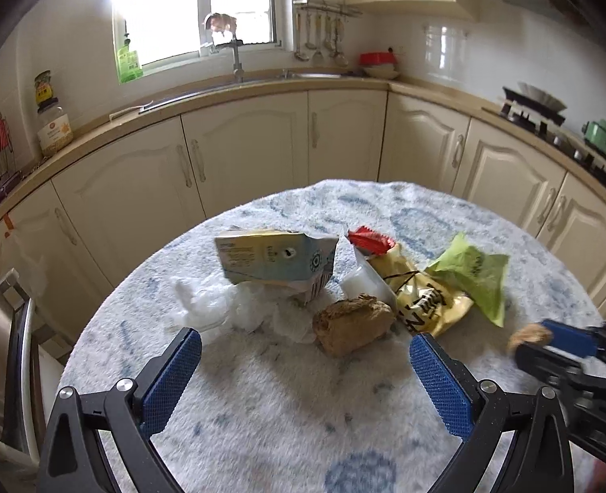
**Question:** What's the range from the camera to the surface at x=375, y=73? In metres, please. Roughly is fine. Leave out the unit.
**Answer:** 1.27

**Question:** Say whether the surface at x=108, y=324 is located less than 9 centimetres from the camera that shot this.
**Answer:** No.

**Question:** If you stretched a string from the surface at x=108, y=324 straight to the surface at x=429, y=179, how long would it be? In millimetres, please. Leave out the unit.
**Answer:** 1114

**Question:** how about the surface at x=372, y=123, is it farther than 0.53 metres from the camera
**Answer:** Yes.

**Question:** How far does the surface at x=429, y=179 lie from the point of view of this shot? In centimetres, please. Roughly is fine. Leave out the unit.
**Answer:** 96

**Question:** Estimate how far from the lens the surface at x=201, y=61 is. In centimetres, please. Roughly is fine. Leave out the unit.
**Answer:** 88

